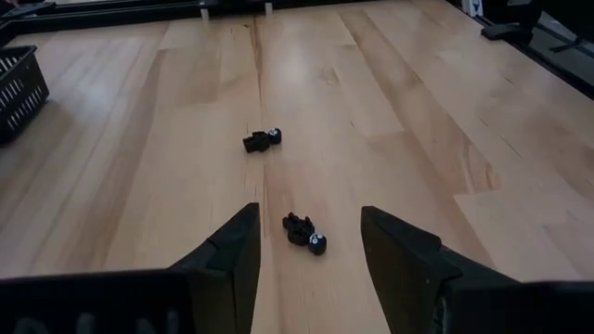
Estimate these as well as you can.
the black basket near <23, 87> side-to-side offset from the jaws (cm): left: 29.6
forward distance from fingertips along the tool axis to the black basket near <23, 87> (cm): 22.1
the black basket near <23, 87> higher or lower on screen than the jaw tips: higher
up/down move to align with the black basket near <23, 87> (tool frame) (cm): up: 3.0
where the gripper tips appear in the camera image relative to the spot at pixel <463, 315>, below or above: above
